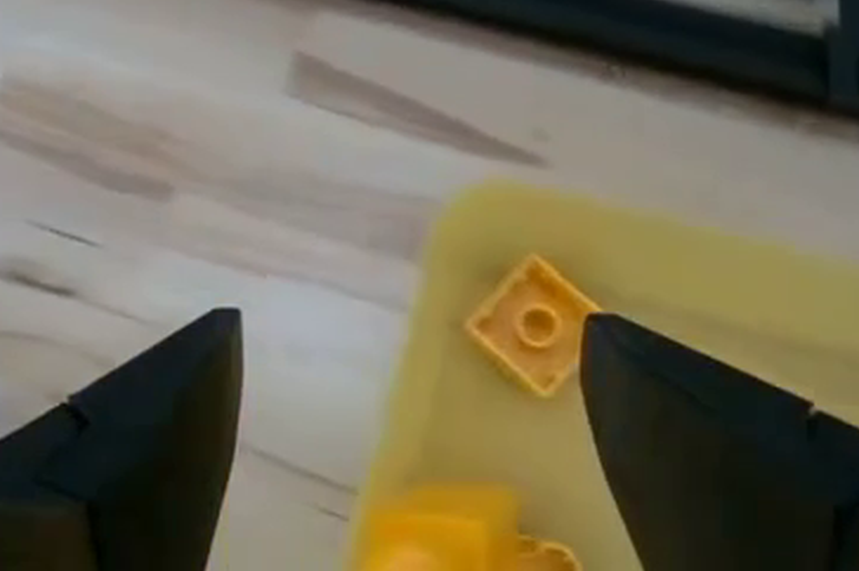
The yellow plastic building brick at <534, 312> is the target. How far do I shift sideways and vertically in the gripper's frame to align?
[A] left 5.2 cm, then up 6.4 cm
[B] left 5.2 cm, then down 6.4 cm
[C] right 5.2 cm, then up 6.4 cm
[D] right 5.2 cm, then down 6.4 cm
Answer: [D] right 5.2 cm, then down 6.4 cm
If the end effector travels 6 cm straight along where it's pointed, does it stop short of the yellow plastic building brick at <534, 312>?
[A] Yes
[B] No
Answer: [A] Yes
